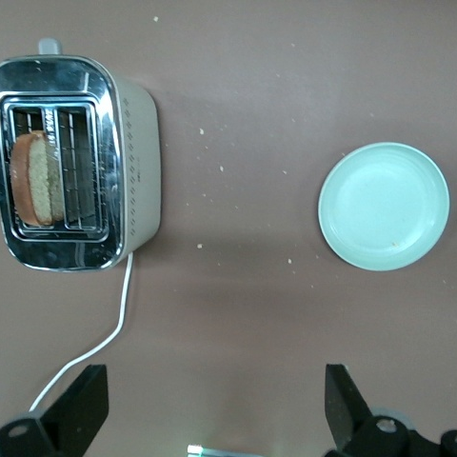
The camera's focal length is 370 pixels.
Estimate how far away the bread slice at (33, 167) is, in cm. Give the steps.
Real span ~ 9.8 cm
Edge pixels: (29, 134), (41, 224)
Apparent span = sqrt((41 - 29)**2 + (224 - 134)**2) = 91 px
Distance = focal length * real span / apparent span = 370 * 9.8 / 91 = 39.8 cm
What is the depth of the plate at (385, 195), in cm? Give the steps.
Real span ~ 19.9 cm
Edge pixels: (318, 207), (448, 207)
Apparent span = 448 - 318 = 130 px
Distance = focal length * real span / apparent span = 370 * 19.9 / 130 = 56.6 cm
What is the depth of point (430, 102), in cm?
55.4
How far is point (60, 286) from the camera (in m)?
0.648
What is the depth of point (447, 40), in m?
0.535
